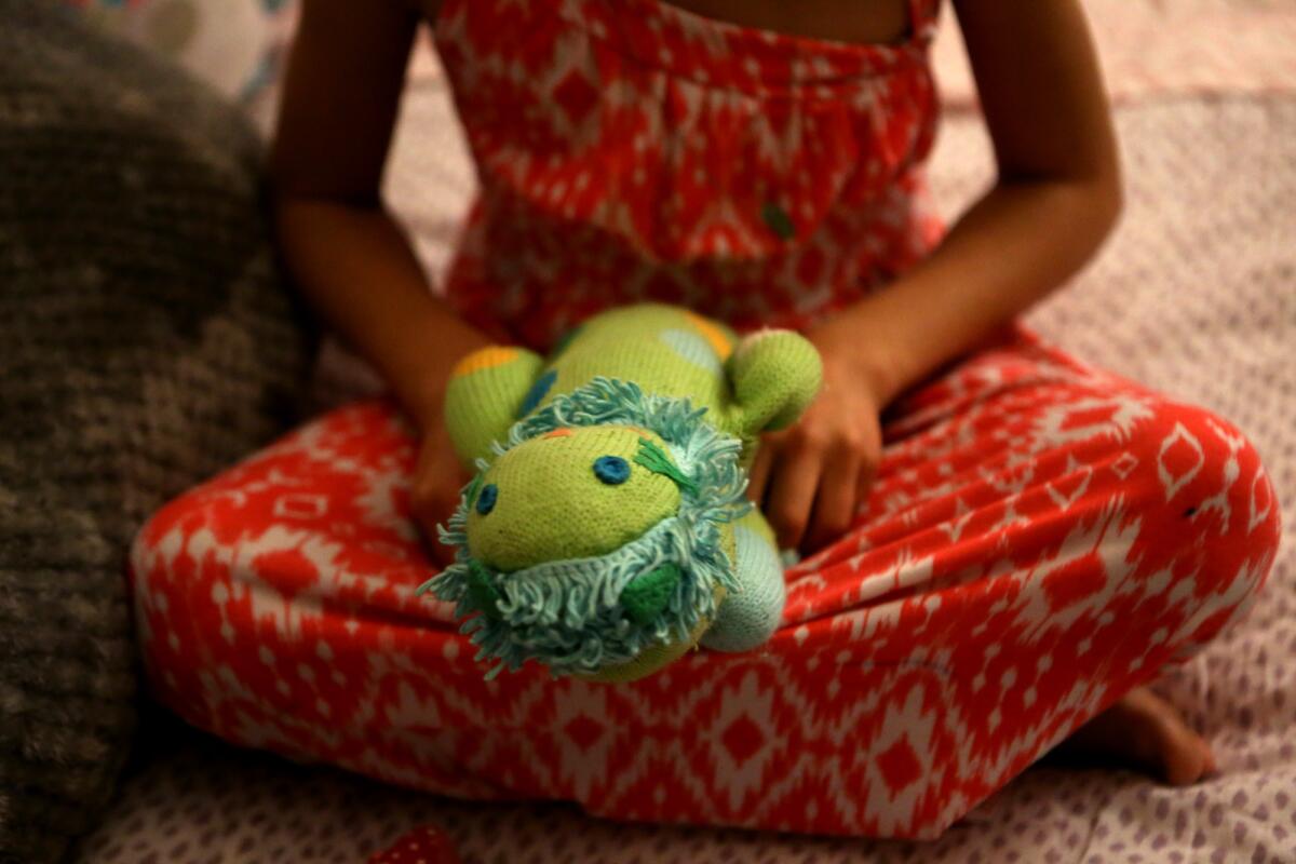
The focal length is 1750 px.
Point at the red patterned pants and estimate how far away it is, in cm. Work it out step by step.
Pixel: (801, 726)
Edge pixels: (148, 663), (1268, 570)
Size in the image = √((1268 - 148)² + (663 - 570)²) = 1124 px
Actual size ≈ 60.1 cm
Distance = focal length · actual size / size in the image = 1750 · 60.1 / 1124 = 93.6 cm
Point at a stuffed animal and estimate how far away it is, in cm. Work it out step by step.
Pixel: (617, 491)
Edge pixels: (493, 674), (726, 328)
Size in the image = √((726 - 493)² + (674 - 328)²) = 417 px
Actual size ≈ 18.3 cm
Distance = focal length · actual size / size in the image = 1750 · 18.3 / 417 = 76.8 cm
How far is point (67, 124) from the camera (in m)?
1.090
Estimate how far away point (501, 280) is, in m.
1.150
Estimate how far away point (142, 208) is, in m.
1.091
